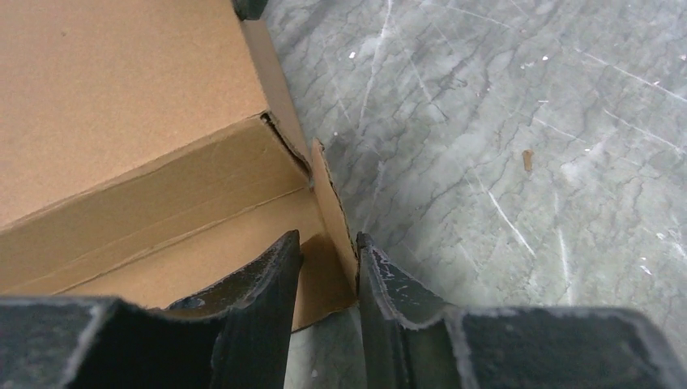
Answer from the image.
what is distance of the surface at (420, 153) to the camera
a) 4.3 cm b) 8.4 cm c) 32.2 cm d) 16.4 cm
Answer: d
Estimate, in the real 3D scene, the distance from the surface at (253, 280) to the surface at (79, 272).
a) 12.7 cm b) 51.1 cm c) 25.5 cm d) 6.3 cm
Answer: a
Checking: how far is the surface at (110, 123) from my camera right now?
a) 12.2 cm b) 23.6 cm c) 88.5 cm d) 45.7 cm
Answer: a
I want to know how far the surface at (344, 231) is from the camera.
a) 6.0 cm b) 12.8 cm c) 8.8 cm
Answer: b
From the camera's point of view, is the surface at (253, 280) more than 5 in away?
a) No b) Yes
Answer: a
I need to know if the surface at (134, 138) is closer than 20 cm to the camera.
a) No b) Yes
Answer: b
